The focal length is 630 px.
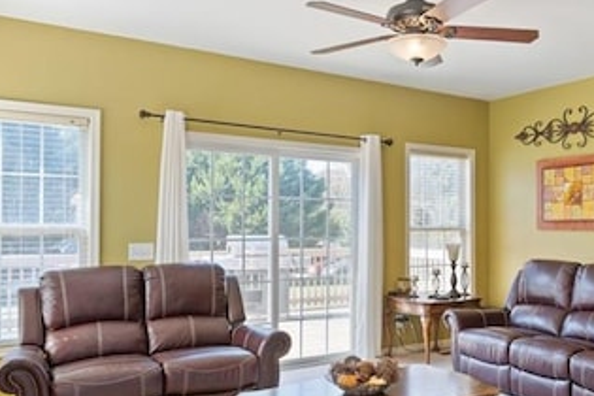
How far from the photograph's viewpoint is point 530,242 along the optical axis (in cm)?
626

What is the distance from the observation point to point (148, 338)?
4.46 meters

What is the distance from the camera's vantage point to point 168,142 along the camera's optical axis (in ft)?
16.9

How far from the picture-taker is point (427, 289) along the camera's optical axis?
6517 millimetres

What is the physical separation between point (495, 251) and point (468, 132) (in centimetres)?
136

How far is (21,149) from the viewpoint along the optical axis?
4.88m

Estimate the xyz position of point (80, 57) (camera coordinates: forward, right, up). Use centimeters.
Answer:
(502, -156, 104)

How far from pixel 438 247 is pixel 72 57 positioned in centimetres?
387

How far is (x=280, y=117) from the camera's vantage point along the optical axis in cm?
575

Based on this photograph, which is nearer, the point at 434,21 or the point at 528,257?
the point at 434,21

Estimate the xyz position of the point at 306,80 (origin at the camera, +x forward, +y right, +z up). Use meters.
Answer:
(5.88, 0.11, 1.09)

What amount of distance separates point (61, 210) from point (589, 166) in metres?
4.52

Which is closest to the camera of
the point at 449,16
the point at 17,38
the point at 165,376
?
the point at 449,16

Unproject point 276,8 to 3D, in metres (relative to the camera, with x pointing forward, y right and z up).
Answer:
(4.21, -0.12, 1.24)

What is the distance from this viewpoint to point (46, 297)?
174 inches

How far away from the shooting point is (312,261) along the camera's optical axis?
594cm

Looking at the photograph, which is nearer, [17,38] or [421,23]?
[421,23]

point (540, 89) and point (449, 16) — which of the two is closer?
point (449, 16)

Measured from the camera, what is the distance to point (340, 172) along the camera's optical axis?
20.0 ft

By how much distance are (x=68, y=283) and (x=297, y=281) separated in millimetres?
2043

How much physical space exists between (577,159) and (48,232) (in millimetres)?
4580

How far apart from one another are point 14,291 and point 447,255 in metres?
3.96

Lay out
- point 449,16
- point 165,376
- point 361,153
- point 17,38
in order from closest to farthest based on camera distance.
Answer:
point 449,16 < point 165,376 < point 17,38 < point 361,153
